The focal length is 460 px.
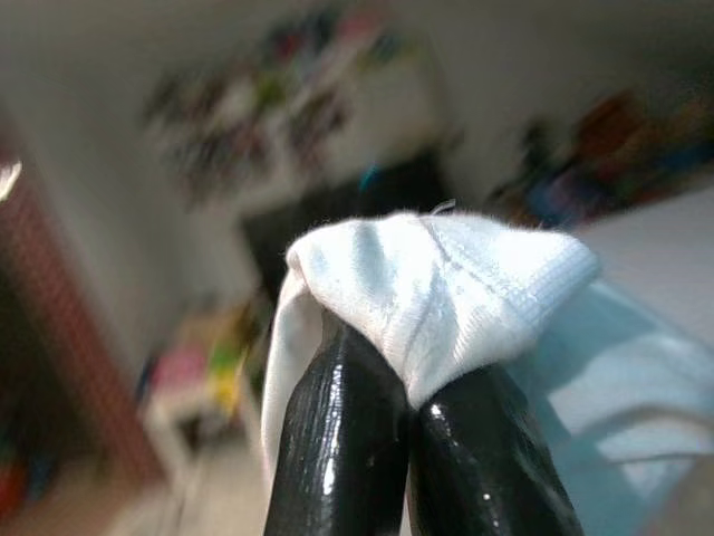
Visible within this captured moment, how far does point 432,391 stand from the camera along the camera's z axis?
6.5cm

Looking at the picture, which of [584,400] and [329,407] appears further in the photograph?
[584,400]

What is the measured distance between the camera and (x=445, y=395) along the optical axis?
0.210ft

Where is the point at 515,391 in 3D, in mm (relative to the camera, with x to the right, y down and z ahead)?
(23, 18, 65)

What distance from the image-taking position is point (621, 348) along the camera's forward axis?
0.097m

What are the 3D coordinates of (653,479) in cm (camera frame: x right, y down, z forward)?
(5.4, 3.8, 8.1)

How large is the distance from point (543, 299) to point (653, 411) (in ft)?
0.139

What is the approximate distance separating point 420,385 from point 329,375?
1.3 cm

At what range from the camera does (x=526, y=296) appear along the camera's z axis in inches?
2.81

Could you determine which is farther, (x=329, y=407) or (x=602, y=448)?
(x=602, y=448)

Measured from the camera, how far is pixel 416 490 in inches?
2.51

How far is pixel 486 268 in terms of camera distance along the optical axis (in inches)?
3.02

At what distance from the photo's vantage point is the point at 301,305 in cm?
9.9

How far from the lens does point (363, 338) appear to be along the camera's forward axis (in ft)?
0.226

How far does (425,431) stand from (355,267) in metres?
0.031

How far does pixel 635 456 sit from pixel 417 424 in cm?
5.0

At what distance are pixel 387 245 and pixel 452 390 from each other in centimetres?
3.2

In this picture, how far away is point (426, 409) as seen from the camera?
0.210 feet

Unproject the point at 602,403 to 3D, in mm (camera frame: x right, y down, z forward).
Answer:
(48, 26, 88)

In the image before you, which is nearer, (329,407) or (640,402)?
(329,407)
